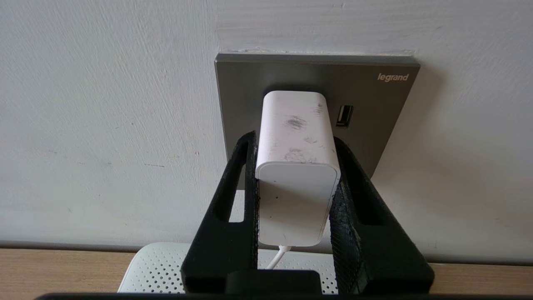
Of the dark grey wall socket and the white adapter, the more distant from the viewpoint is the dark grey wall socket.
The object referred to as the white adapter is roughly 2.8 inches long.
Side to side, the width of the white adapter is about 1.2 inches.
